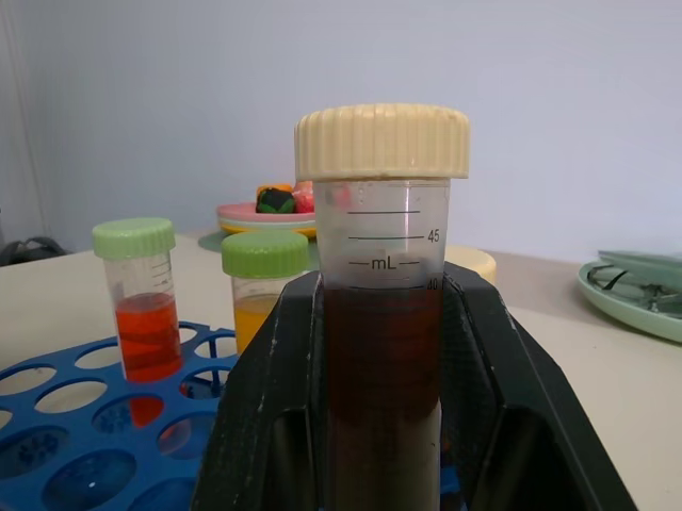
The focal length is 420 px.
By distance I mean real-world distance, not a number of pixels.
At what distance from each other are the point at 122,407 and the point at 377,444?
0.143 metres

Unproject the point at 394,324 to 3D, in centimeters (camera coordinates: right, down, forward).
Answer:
(1.1, 1.3, 7.9)

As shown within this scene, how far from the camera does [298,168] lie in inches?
3.10

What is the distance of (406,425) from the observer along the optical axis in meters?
0.085

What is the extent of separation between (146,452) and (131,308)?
2.51 inches

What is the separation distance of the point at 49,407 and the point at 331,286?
19.1 cm

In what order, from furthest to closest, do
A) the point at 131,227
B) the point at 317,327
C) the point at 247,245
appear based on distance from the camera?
1. the point at 131,227
2. the point at 247,245
3. the point at 317,327

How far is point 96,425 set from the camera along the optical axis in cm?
16.8

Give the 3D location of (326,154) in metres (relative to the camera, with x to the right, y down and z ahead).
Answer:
(-0.002, -0.017, 0.072)

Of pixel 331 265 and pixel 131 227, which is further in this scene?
pixel 131 227

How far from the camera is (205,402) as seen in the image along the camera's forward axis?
0.179 metres

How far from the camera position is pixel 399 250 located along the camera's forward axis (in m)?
0.076

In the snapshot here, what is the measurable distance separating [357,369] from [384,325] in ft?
0.037

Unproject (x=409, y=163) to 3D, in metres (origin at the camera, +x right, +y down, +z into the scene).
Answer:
(0.012, -0.015, 0.070)

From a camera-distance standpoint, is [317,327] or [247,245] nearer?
[317,327]

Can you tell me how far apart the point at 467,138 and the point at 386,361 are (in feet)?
0.147

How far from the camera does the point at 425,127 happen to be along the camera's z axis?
7.0cm

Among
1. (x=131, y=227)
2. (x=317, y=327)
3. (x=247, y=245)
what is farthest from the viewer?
(x=131, y=227)

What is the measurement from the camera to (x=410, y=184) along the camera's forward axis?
7.3cm

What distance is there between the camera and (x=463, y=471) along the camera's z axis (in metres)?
0.071

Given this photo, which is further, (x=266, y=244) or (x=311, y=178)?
(x=266, y=244)

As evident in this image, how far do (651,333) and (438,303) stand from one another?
35.6cm

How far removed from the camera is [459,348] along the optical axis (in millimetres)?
73
